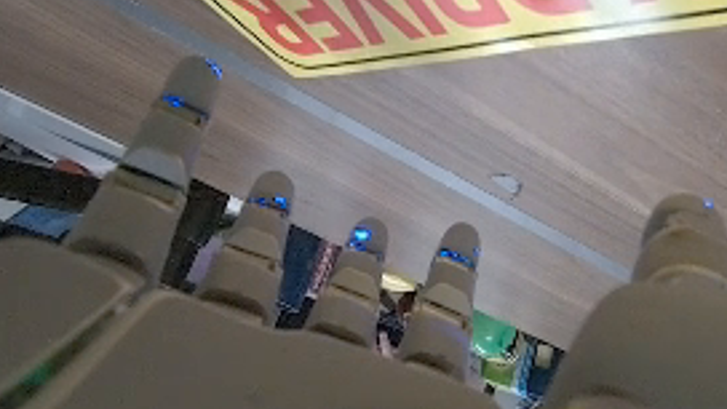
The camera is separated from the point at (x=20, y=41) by 386 mm.
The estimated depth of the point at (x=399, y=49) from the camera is 223 mm.
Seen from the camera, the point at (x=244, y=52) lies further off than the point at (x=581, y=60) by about 92 mm.
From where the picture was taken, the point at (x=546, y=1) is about 167 mm away.
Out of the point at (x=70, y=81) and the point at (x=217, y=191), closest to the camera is the point at (x=70, y=81).
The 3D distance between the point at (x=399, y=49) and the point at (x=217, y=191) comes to 379 mm.
